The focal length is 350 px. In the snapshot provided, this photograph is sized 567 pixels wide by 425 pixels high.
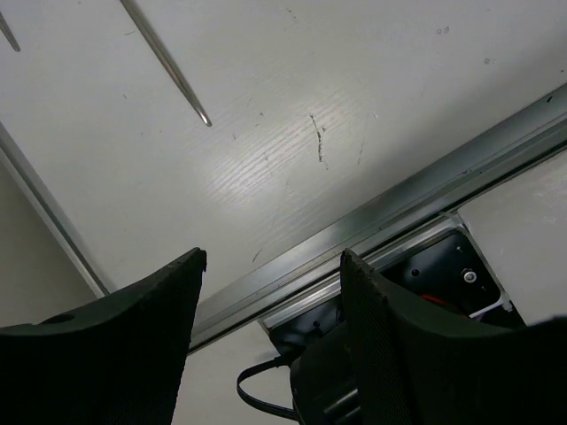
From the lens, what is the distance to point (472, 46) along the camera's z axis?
0.853 ft

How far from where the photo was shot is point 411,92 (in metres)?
0.275

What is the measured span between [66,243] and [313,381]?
31.8cm

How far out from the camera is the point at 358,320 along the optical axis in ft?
0.374

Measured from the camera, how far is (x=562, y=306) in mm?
282

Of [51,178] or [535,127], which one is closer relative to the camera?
[535,127]

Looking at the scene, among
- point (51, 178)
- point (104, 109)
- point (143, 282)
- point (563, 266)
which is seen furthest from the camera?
point (51, 178)

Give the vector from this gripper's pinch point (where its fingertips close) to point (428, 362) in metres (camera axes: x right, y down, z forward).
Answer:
(0.031, 0.009, -0.090)

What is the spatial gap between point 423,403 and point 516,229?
0.264 meters

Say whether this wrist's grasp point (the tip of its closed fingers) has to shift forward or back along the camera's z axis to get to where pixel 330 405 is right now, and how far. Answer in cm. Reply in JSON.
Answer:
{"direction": "forward", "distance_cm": 3.8}

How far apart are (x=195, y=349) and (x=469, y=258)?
0.276 m

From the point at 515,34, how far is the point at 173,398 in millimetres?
316

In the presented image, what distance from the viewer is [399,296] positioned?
3.72 inches

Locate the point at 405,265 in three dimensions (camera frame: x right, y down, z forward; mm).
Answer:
(105, 43, 299)

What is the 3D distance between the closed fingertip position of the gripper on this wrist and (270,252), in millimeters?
179

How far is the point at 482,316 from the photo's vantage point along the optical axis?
293mm

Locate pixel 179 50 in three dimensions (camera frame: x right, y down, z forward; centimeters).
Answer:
(-9.1, -14.5, 30.2)

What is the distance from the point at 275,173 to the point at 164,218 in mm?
121

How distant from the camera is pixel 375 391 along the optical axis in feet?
0.309

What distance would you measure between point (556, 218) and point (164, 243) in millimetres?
342

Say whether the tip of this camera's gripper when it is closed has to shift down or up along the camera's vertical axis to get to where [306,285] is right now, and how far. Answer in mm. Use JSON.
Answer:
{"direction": "down", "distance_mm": 49}

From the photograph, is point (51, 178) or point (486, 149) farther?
point (51, 178)

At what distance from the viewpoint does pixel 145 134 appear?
32.5 centimetres

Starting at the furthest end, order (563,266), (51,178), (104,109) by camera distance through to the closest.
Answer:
(51,178) → (104,109) → (563,266)

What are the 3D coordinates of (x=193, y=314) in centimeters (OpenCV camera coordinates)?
(-3.6, 4.0, 13.9)

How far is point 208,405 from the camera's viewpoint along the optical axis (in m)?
0.367
